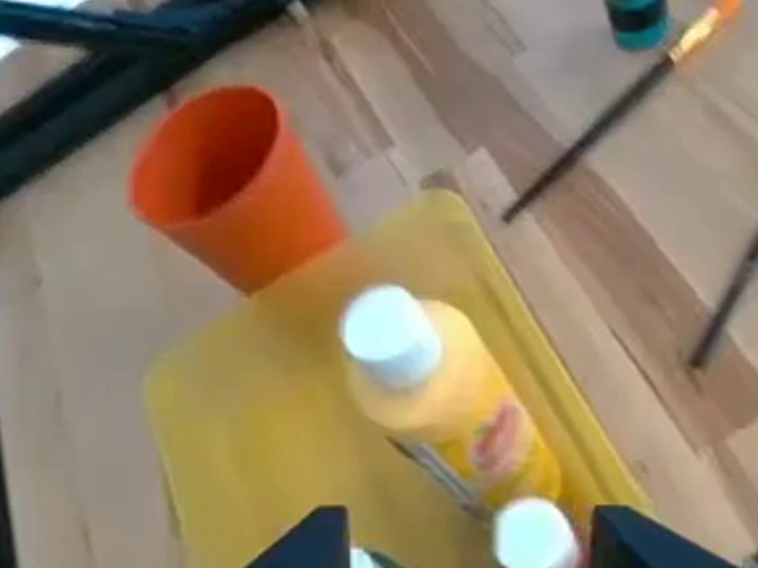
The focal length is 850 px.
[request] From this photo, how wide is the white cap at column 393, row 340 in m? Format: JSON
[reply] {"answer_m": 0.035}
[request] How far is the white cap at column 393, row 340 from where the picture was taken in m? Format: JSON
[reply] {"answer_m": 0.270}
